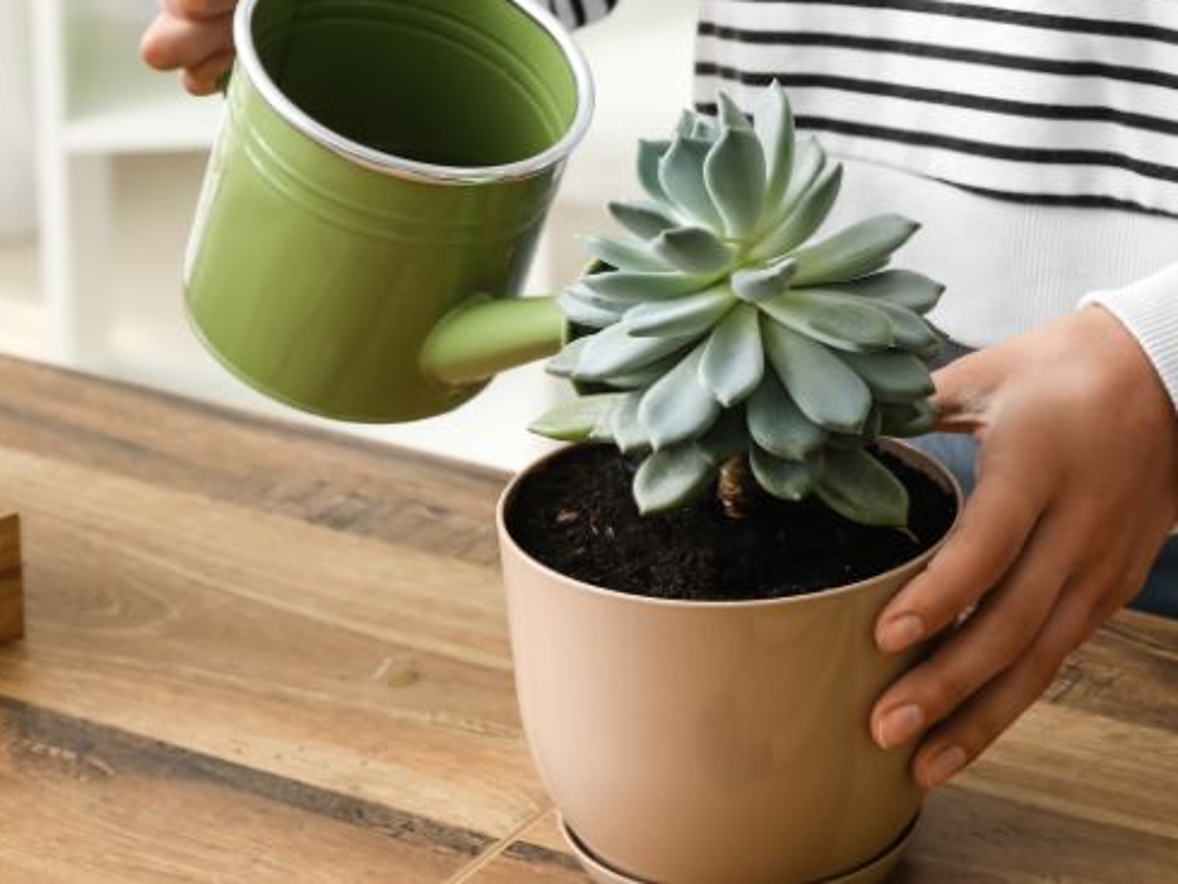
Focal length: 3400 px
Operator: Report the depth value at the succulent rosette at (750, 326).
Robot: ~0.946 m.
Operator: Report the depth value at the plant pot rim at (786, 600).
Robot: ~0.973 m.
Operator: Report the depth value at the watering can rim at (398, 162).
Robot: ~1.022 m.
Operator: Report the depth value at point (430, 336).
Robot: ~1.067 m.
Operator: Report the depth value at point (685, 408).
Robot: ~0.944 m.
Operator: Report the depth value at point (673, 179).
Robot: ~0.967 m.
